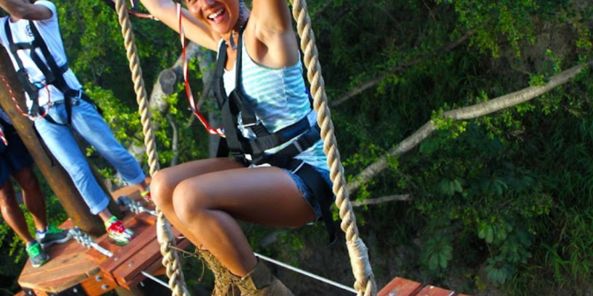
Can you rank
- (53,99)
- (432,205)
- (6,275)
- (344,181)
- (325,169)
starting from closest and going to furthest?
1. (344,181)
2. (325,169)
3. (53,99)
4. (432,205)
5. (6,275)

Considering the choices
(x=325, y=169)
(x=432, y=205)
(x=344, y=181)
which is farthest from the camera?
(x=432, y=205)

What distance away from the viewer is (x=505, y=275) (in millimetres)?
6770

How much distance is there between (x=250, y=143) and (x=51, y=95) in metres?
1.82

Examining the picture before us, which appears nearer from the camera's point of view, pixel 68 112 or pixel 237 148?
pixel 237 148

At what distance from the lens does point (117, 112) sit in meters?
5.97

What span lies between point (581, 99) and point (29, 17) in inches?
161

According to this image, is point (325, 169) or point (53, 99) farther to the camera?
point (53, 99)

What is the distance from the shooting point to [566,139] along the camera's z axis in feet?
22.9

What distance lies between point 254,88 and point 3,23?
2127 millimetres

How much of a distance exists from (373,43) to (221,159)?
5.35 m

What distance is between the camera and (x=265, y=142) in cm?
258

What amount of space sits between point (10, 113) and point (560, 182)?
173 inches

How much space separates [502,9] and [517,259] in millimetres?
2138

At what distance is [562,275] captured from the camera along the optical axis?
22.3 feet

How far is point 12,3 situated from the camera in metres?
3.74

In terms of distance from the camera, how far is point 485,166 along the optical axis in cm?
682

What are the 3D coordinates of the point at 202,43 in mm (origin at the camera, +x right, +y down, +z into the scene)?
(-318, -356, 2880)

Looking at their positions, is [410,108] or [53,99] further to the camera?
[410,108]

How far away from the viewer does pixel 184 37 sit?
279 cm

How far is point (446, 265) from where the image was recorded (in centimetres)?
688

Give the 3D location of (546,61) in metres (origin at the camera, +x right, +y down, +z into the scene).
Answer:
(1.99, -0.69, 6.91)

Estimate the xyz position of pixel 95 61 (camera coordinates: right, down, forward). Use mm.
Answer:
(-1794, -770, 7529)
